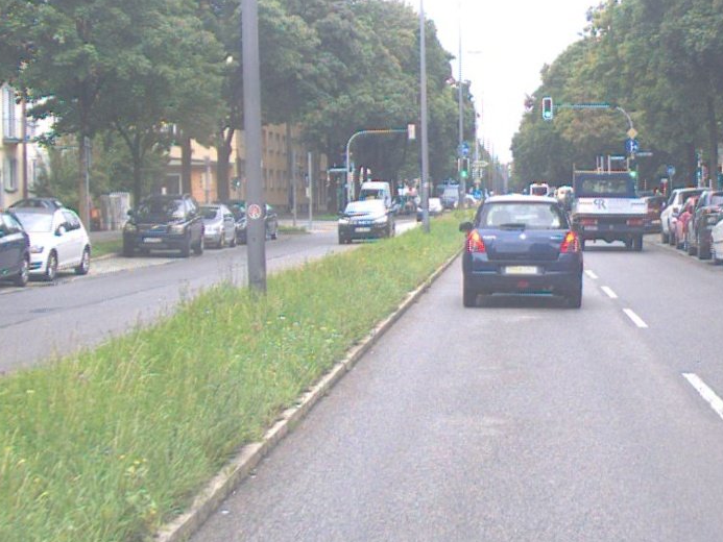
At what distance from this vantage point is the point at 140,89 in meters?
49.6

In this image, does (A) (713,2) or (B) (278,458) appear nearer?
(B) (278,458)

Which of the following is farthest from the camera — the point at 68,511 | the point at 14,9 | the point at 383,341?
the point at 14,9

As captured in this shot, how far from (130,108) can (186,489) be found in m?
46.2

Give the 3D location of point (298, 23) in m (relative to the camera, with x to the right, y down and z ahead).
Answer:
(-2.38, -8.99, 64.58)

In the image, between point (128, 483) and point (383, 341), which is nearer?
point (128, 483)

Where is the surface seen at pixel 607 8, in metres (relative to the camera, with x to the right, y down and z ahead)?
(10.24, -10.46, 69.43)

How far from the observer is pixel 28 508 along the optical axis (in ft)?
19.4

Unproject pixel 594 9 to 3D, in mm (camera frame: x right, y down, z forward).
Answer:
(10001, -10753, 71892)

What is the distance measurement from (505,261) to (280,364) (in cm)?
1058

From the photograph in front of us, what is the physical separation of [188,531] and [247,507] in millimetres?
948

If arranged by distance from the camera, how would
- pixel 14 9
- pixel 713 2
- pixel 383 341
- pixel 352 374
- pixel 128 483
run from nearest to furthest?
pixel 128 483 < pixel 352 374 < pixel 383 341 < pixel 713 2 < pixel 14 9

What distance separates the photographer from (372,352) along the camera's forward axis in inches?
645

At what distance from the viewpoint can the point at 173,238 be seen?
49592mm

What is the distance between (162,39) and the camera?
49.7 metres

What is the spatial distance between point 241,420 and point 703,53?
36668 millimetres

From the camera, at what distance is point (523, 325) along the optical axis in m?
19.9

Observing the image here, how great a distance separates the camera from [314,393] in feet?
40.5

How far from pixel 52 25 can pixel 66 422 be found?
42592 mm

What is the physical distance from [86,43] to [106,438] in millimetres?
48285

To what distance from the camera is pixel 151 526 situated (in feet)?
23.1

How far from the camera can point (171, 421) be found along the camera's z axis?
8.28 metres

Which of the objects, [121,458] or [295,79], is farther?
[295,79]
